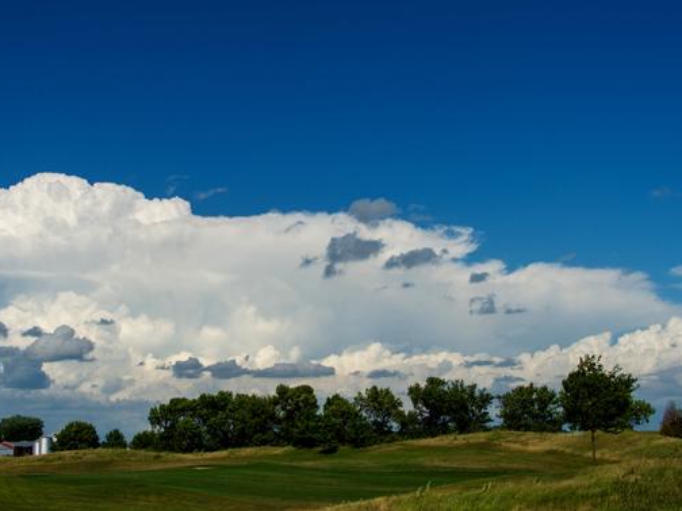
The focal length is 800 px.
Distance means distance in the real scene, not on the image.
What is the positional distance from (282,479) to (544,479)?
37376 millimetres

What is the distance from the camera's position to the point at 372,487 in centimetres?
6091

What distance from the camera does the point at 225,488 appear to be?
59.9 m

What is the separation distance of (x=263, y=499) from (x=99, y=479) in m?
18.3

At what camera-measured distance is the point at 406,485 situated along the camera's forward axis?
61526mm

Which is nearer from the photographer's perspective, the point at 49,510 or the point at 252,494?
the point at 49,510

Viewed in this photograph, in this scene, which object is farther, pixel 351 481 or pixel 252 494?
pixel 351 481

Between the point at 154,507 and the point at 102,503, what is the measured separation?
3303mm

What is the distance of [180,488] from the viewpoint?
184ft

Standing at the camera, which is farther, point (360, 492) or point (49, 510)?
point (360, 492)

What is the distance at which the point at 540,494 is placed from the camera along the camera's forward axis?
1107 inches

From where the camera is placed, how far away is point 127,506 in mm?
45230

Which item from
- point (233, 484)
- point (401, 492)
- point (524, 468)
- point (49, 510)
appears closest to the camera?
point (49, 510)

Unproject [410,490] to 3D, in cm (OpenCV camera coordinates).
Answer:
(492, 1669, 5695)

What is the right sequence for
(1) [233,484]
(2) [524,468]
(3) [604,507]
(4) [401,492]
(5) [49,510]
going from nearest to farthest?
1. (3) [604,507]
2. (5) [49,510]
3. (4) [401,492]
4. (1) [233,484]
5. (2) [524,468]

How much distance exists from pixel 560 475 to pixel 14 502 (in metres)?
29.7

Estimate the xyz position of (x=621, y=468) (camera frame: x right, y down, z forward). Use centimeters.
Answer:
(1071, 815, 3109)

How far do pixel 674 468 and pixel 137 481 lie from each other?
41115 mm

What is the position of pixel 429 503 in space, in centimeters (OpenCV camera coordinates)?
(319, 899, 2903)

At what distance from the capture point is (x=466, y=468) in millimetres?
80500

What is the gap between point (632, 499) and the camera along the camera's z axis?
26.7 metres

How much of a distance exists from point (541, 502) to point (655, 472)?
5382 millimetres

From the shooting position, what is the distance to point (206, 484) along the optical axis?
62687mm
